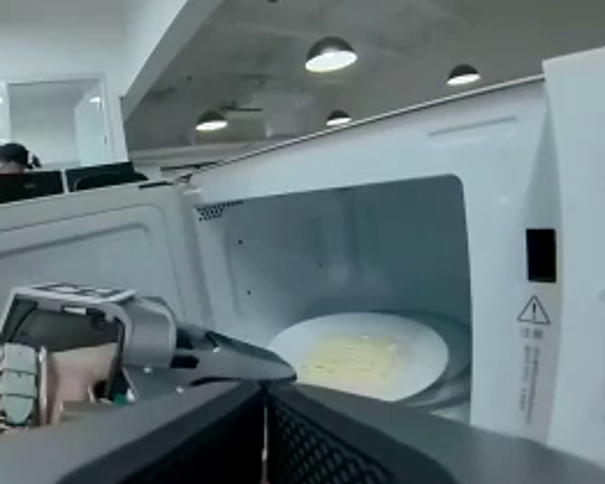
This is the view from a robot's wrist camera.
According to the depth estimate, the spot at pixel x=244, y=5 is three hundred forty-eight centimetres from the camera.
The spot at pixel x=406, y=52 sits five hundred seventy-three centimetres from the camera.
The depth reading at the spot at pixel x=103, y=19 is two hundred seventy-five centimetres.
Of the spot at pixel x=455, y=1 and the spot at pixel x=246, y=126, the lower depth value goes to the spot at pixel x=455, y=1.
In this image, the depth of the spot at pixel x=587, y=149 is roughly nine centimetres.
